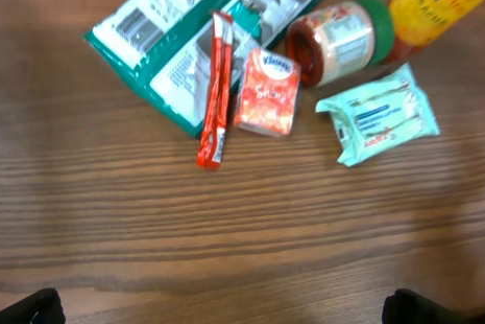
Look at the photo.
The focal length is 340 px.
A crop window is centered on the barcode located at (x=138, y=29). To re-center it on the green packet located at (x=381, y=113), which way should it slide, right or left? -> right
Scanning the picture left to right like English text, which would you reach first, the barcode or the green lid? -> the barcode
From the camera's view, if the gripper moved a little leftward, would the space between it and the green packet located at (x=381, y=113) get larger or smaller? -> larger
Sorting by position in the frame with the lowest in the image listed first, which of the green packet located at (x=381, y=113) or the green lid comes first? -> the green packet
